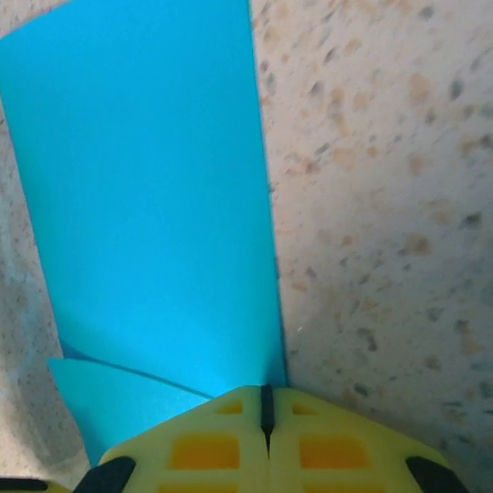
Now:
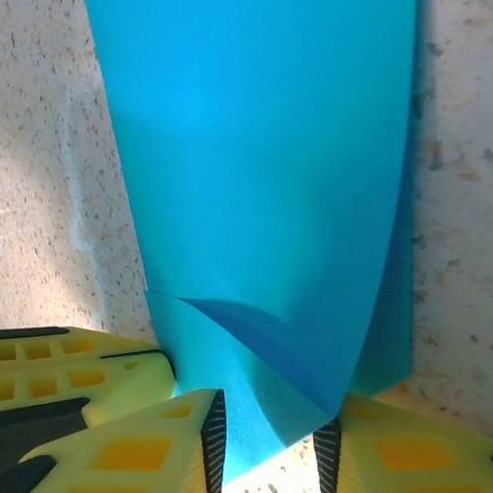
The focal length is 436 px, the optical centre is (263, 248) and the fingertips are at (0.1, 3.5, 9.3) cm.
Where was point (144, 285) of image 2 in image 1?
[57, 345]
